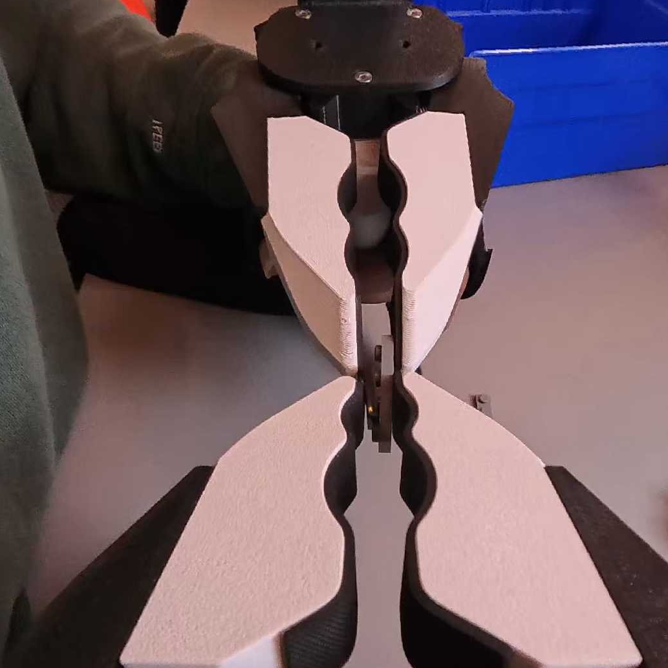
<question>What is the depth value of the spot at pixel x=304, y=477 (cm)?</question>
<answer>That's 9.0 cm.</answer>
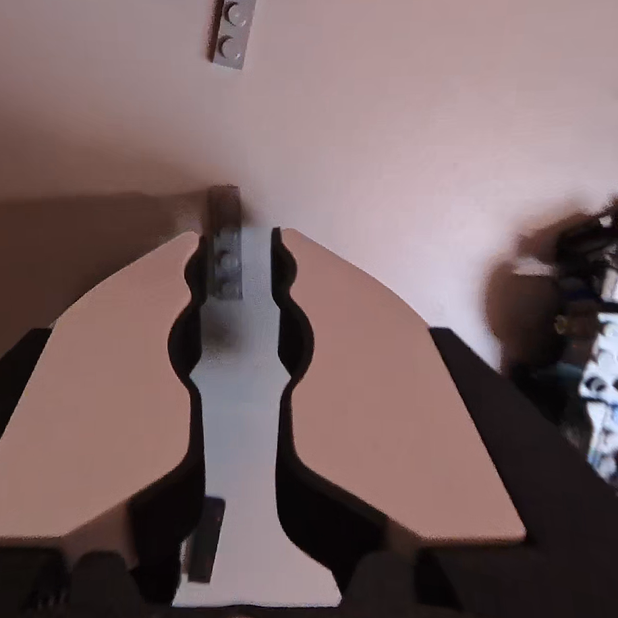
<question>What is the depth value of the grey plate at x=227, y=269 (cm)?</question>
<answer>That's 15.1 cm.</answer>
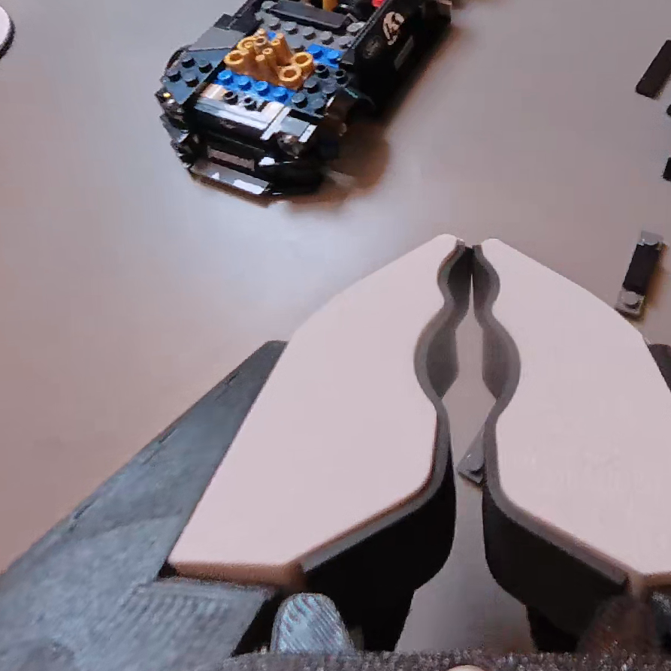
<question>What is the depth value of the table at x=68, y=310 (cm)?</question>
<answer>That's 23.2 cm.</answer>
